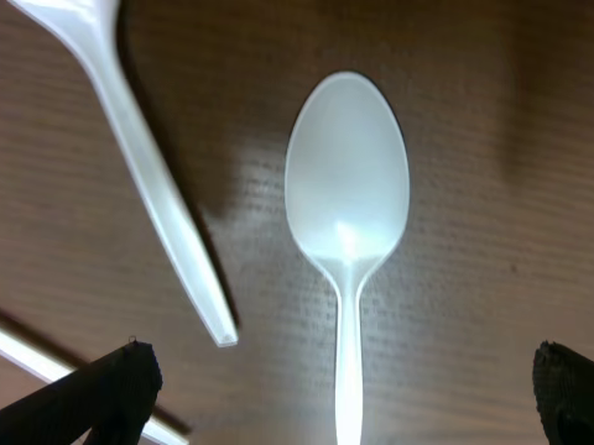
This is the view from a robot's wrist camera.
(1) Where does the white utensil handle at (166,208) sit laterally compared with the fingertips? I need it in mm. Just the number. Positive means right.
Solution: -53
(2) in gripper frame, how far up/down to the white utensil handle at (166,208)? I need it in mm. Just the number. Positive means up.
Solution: 22
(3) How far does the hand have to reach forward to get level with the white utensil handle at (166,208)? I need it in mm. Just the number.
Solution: 43
